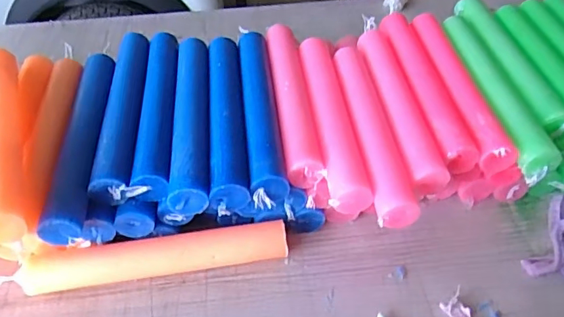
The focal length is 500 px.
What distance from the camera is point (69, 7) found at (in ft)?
4.376

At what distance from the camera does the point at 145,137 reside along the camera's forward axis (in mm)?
391

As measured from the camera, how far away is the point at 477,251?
1.287 feet

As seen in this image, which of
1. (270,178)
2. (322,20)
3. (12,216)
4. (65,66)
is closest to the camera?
(12,216)

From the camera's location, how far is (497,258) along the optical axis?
0.386 m

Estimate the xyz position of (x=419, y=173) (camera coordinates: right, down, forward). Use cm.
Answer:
(9.8, 1.1, 35.7)

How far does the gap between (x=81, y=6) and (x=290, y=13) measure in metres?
0.897

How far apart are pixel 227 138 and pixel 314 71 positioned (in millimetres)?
110

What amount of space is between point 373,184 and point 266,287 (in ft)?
0.370

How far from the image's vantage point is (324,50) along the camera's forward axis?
470 mm

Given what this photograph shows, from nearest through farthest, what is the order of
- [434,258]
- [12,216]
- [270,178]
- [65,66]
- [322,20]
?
[12,216] → [270,178] → [434,258] → [65,66] → [322,20]

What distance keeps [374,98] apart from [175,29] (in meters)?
0.316

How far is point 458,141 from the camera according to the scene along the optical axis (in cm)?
37.3

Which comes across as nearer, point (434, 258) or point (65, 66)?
point (434, 258)

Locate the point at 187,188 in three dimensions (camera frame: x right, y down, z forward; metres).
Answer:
(-0.066, 0.021, 0.349)

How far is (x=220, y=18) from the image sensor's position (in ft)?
2.158

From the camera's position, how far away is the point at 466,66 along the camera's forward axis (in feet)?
1.459

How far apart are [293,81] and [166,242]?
0.172 meters

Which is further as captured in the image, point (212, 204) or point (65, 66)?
point (65, 66)

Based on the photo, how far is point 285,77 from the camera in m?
0.437

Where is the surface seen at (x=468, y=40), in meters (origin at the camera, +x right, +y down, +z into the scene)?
(0.176, -0.111, 0.472)

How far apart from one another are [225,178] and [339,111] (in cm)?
11.1

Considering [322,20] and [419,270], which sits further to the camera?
[322,20]
